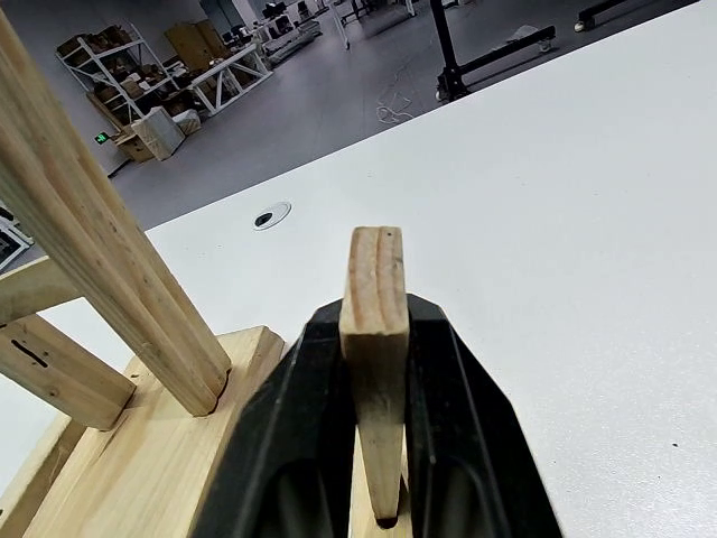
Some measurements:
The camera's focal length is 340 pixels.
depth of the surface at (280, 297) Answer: 315 mm.
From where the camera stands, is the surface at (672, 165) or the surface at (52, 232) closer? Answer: The surface at (52, 232).
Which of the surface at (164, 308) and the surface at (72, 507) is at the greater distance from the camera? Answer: The surface at (72, 507).
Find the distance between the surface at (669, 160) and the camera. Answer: 245 mm.
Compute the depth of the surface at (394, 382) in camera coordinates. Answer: 72 mm.
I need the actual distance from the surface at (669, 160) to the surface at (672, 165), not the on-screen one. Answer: 6 mm.
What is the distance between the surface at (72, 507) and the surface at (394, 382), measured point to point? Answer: 264 mm.
